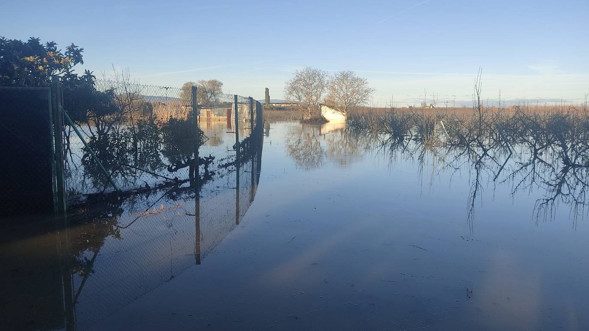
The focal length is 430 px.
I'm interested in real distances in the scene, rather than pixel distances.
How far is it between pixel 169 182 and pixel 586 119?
1535 centimetres

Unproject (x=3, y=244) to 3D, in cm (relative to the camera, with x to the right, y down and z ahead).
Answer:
(-347, 94, 510)

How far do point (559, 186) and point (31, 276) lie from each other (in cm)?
976

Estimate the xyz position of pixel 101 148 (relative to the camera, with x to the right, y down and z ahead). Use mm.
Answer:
(-5036, -437, 11172)

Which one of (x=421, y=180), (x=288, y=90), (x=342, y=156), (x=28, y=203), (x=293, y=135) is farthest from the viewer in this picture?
(x=288, y=90)

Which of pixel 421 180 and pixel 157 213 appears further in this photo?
pixel 421 180

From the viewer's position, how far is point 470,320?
3.38 m

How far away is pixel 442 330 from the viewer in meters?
3.21

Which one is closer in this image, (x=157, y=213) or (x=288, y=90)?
(x=157, y=213)

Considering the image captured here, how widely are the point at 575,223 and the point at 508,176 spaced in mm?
4521

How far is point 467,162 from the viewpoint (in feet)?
43.5

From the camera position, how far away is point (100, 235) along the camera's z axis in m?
5.57

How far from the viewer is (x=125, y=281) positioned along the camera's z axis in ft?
13.5

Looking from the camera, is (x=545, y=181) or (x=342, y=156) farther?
(x=342, y=156)

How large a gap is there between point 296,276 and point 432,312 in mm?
1326

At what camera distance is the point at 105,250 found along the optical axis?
5.03 m

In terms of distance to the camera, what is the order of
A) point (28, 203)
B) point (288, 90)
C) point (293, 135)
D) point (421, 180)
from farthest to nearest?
point (288, 90)
point (293, 135)
point (421, 180)
point (28, 203)

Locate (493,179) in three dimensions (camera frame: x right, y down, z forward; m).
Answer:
(4.74, 0.34, 10.20)

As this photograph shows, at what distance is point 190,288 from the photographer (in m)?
3.92

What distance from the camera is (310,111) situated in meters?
45.2

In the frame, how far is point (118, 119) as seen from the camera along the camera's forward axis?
11.7 meters

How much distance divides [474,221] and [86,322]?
17.4ft

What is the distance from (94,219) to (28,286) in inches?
95.3
